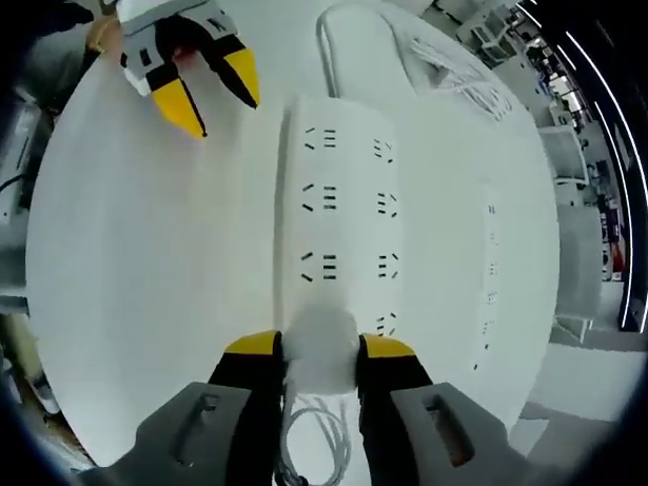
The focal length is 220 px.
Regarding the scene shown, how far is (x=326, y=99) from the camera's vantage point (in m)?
0.156

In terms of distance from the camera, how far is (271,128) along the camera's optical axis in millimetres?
165

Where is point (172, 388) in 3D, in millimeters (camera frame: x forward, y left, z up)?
(124, 126, -122)

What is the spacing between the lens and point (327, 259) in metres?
0.147

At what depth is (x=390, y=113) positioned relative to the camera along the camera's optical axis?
206mm

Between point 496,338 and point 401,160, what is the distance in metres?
0.320

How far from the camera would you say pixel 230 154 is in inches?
6.04

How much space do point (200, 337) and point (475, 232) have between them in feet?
1.033

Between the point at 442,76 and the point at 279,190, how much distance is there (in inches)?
11.58

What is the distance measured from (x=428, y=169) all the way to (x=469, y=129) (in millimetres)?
153

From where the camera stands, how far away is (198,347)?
137mm

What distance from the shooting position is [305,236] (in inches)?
5.80

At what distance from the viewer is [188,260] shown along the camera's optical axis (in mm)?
140

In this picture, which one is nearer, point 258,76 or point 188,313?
point 188,313

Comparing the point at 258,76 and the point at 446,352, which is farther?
the point at 446,352

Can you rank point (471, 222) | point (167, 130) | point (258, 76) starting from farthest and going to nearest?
point (471, 222), point (258, 76), point (167, 130)

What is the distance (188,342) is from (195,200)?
0.107m

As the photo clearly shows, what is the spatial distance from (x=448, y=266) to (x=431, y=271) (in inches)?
1.13

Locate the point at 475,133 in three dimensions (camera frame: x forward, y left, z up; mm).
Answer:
(264, -243, 173)

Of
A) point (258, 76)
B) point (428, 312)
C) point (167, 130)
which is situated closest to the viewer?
point (167, 130)

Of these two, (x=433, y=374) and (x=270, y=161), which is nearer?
(x=270, y=161)

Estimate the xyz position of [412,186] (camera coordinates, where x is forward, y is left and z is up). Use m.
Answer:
(0.204, -0.088, 0.056)

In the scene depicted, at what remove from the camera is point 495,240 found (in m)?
0.257
